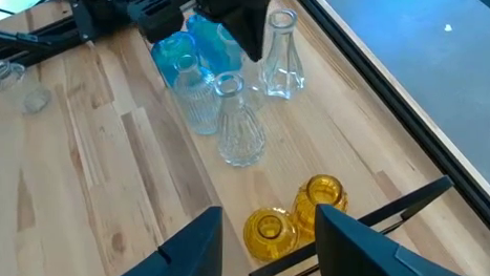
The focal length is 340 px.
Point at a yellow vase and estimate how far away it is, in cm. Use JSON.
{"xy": [269, 233], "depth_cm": 34.7}
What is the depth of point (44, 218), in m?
0.541
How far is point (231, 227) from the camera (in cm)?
49.4
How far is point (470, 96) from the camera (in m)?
1.495
